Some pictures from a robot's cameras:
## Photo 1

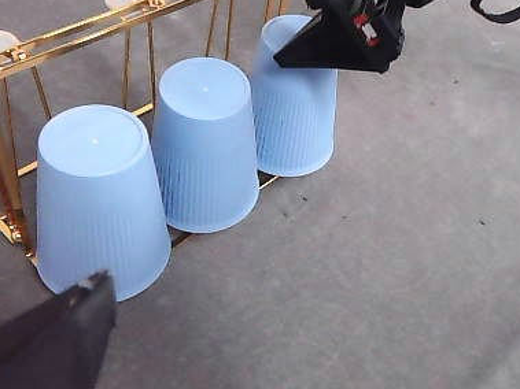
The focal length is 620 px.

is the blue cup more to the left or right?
left
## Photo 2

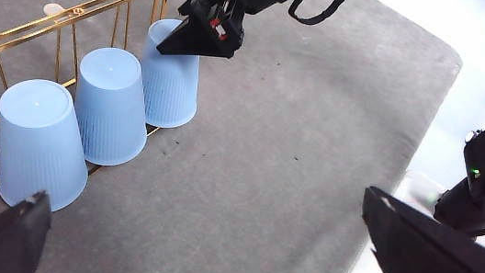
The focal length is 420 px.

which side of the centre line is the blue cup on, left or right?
left
